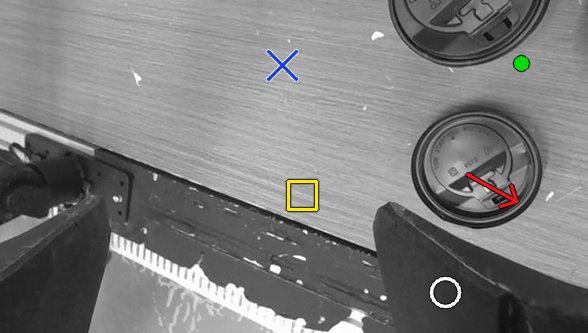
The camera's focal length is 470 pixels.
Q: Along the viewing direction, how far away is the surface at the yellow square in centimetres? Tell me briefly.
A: Close to 47.4 cm.
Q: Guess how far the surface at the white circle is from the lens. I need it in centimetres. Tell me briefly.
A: Maybe 9.9 cm.
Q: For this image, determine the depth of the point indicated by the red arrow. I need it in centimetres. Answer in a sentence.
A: The point indicated by the red arrow sits about 37.2 cm away.
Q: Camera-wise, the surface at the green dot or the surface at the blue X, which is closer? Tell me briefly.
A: Going with the surface at the green dot.
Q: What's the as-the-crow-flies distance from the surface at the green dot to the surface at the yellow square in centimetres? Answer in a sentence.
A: That's roughly 22.2 cm.
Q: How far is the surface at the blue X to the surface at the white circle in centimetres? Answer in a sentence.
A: I get 37.4 cm.
